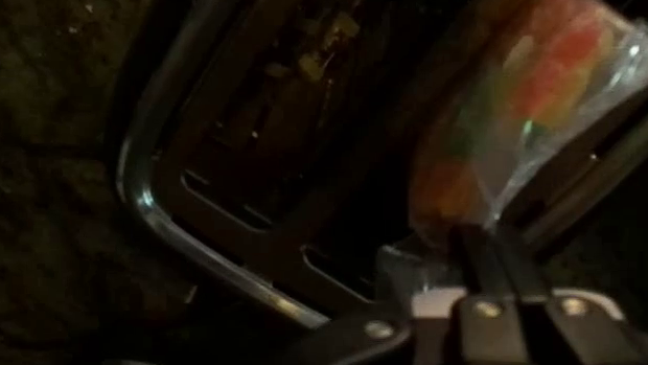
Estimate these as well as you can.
Question: How far is the spot at pixel 105,195 from me, looking through this camera (inches)? Reply in plain English.
Answer: It's about 19.1 in away.

Question: Which is the more faraway one, the spot at pixel 93,48 or the spot at pixel 459,306? Reply in plain English.
Answer: The spot at pixel 93,48 is further away.

Question: What's the distance to the spot at pixel 462,68 from the camera position (inches)? Reply in plain English.
Answer: It's roughly 8.6 in from the lens.

Question: Tell me the distance from the viewpoint to the spot at pixel 338,280. Measure in inches. Reply in plain English.
Answer: Roughly 10.6 in from the viewpoint.

Question: Please report the distance between the lens and the spot at pixel 202,145. Measure in inches. Reply in plain English.
Answer: Around 9.9 in.

Question: I want to know how far the spot at pixel 431,356 is from the camera. Measure in inches. Reply in plain English.
Answer: The camera is 4.8 in from the spot at pixel 431,356.

Question: Based on this photo, what's the distance between the spot at pixel 459,306 and the spot at pixel 202,145 (inches)? Reply in plain English.
Answer: Roughly 5.7 in in a straight line.

